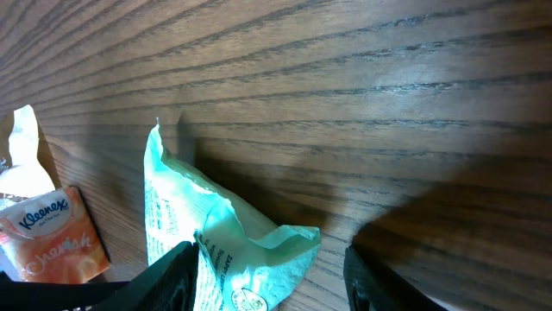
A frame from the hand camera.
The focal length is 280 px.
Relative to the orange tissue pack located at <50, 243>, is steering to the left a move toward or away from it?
toward
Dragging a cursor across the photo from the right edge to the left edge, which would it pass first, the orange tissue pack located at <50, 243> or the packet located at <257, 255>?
the packet
